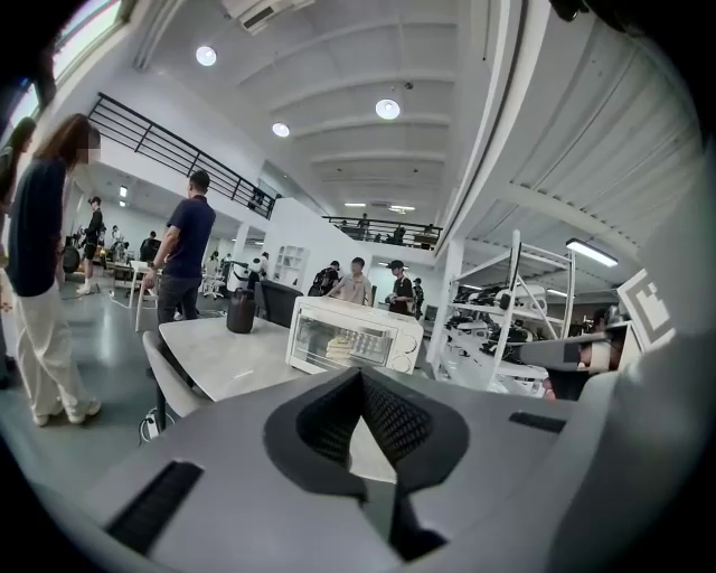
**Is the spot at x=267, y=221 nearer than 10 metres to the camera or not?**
yep

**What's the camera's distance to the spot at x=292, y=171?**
It's 5.36 metres away.

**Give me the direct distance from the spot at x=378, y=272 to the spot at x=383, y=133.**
They're about 4.39 metres apart.

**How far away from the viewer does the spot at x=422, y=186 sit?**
About 5.69 metres from the camera.

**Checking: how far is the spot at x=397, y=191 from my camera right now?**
I'd estimate 6.27 metres.

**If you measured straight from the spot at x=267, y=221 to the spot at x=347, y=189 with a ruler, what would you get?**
Approximately 3.72 metres.

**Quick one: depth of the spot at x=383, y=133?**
Estimated at 4.05 metres.

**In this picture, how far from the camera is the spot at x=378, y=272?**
Close to 5.42 metres.

